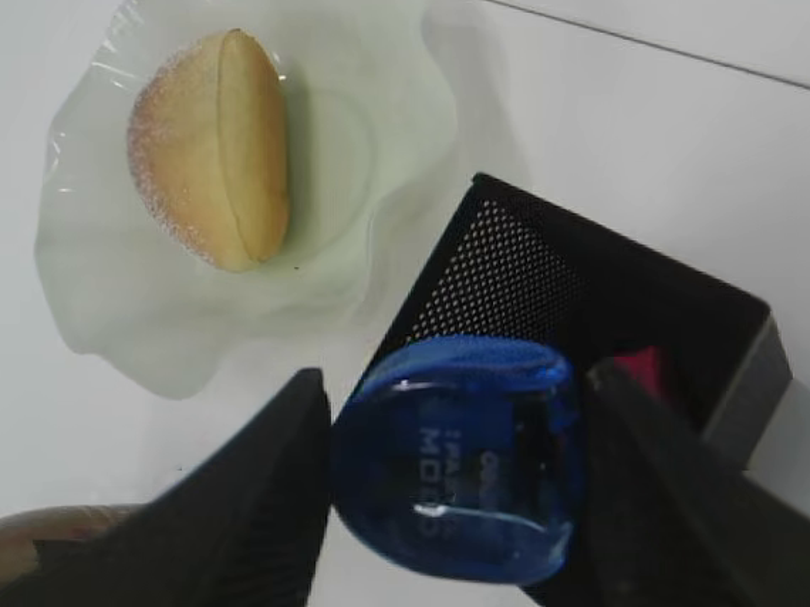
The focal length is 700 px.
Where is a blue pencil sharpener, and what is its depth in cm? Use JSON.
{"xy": [458, 457], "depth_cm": 10.7}
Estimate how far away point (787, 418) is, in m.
0.22
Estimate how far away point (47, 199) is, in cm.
34.6
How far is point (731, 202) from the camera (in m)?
0.25
